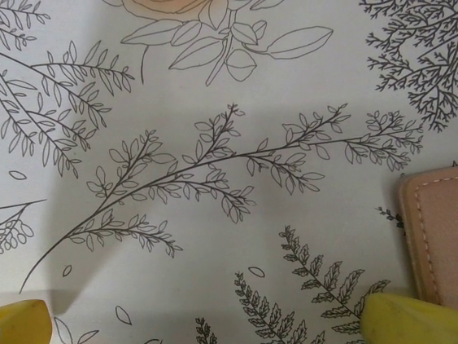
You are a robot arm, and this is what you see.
To center on the wallet, the arm must translate right.
The wallet has a depth from the camera of 0.090 meters.
In the eye-in-hand camera, the up/down gap between the gripper's aim and the wallet is 0.033 meters up.
